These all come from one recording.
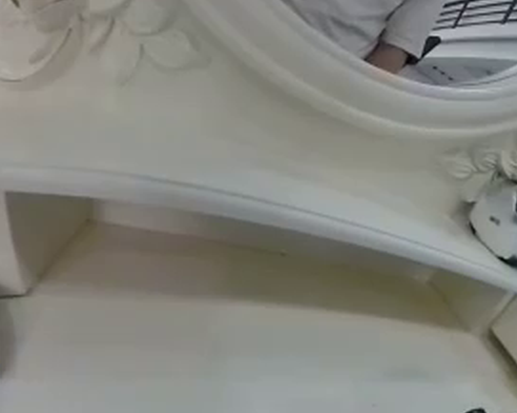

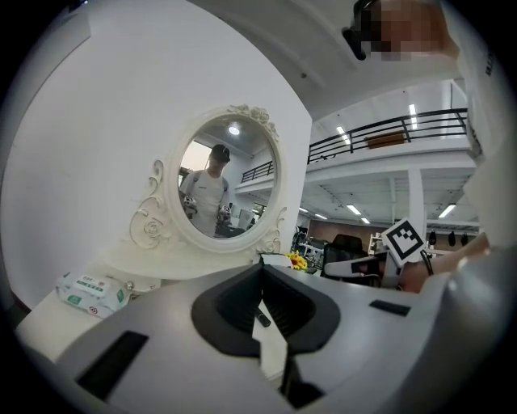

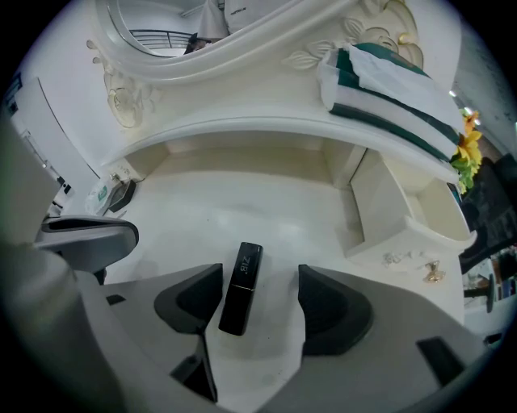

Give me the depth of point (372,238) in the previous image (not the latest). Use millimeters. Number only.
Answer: 4234
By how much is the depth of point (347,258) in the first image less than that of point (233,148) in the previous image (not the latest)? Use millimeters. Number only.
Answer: 234
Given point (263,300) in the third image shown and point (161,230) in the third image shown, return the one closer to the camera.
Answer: point (263,300) in the third image shown
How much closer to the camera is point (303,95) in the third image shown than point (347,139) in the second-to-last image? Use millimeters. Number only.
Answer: 2302
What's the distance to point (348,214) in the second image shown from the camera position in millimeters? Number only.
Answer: 4535
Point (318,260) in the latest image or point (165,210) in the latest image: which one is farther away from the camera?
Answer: point (165,210) in the latest image
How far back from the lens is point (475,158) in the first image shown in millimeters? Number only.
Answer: 250
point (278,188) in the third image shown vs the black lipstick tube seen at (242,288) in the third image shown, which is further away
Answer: point (278,188) in the third image shown
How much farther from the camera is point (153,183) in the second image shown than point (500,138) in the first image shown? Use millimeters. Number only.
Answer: 92
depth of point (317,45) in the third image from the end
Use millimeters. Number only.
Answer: 216
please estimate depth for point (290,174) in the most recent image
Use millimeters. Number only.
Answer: 175
